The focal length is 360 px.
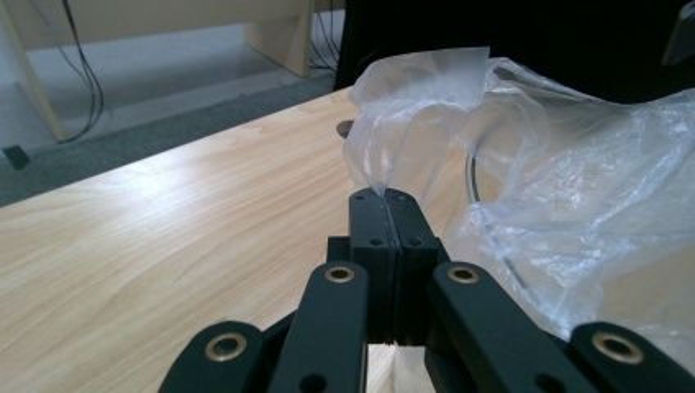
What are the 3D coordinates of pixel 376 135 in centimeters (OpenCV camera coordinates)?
(1.2, -2.6, 14.9)

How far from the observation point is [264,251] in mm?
279

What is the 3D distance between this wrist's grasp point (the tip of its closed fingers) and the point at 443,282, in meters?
0.05

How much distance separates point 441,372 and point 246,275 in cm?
21.3

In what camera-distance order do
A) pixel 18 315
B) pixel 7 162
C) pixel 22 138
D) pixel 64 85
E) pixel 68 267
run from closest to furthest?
pixel 18 315, pixel 68 267, pixel 7 162, pixel 22 138, pixel 64 85

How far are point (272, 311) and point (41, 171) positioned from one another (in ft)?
4.40

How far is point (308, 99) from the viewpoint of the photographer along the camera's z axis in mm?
1810

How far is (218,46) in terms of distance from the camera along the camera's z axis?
2.10 metres

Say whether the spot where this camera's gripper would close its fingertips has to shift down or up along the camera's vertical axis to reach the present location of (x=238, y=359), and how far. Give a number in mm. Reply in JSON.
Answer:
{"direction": "down", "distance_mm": 18}

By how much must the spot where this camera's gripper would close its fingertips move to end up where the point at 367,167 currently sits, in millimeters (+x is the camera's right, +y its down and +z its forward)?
(-2, -19, 25)

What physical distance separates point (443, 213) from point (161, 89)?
1697 millimetres

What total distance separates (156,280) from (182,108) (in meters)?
1.50

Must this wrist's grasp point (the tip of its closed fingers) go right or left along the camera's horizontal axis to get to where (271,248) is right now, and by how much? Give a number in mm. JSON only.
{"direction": "left", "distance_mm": 70}

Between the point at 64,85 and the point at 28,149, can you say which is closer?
the point at 28,149

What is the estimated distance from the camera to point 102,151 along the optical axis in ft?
4.20

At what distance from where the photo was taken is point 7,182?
110.8 cm

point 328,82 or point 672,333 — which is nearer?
point 672,333

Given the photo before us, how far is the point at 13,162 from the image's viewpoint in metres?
1.17

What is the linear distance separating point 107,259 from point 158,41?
2.17 meters

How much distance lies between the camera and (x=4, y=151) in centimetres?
120.2

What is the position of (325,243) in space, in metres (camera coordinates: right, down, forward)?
(-0.018, 0.038, 0.294)

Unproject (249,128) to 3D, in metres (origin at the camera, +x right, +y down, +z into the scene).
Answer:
(-0.109, -0.076, 0.398)

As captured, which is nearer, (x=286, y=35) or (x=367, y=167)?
(x=367, y=167)

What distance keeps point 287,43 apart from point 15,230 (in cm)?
189.1

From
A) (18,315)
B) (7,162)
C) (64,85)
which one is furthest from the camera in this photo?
(64,85)

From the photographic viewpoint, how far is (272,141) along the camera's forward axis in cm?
38.8

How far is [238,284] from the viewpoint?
255 mm
